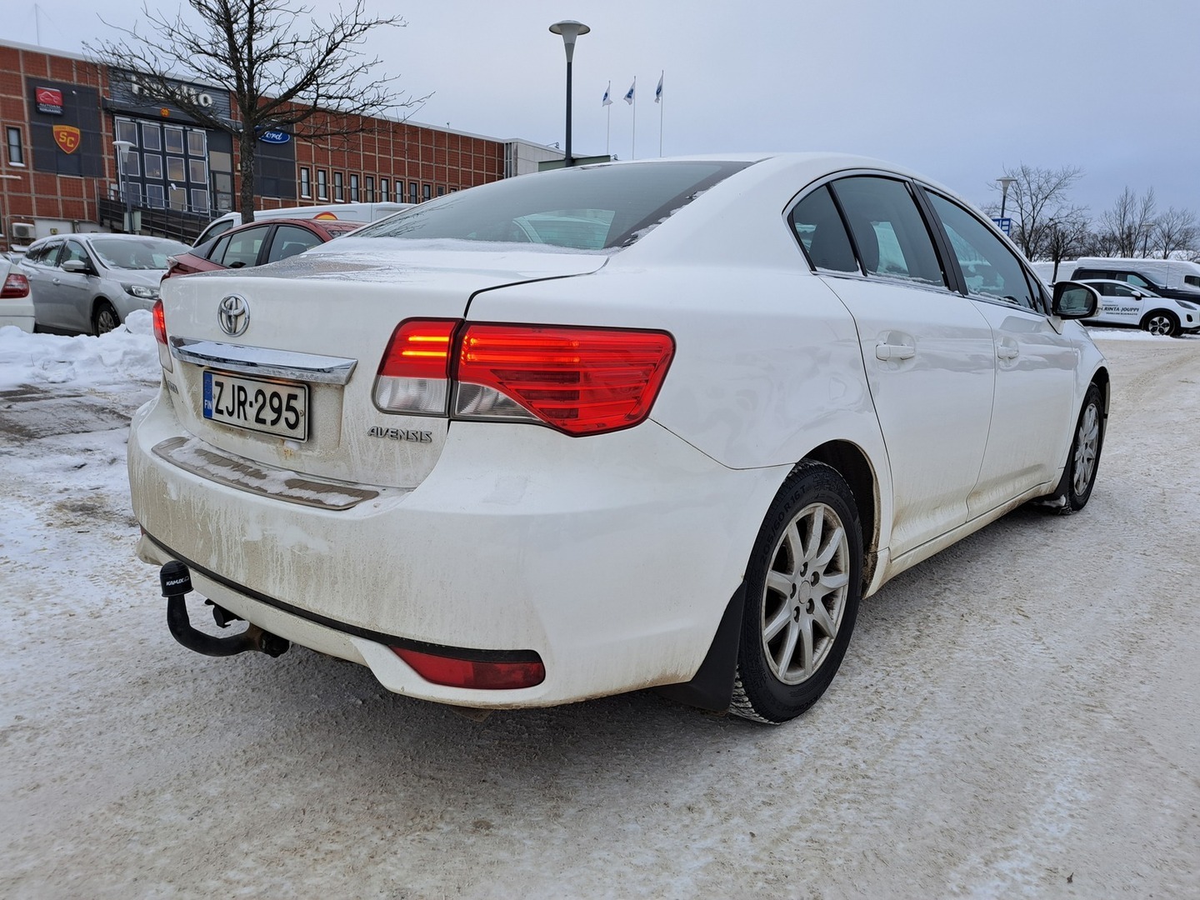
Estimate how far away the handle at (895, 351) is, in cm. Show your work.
Opposite edges: (875, 351), (915, 352)
Real size ≈ 9.9 cm
Size in pixels = √((915 − 875)² + (352 − 351)²) = 40 px
Focal length ≈ 830 px
Depth = focal length × real size ÷ size in pixels = 830 × 9.9 ÷ 40 = 205.4 cm
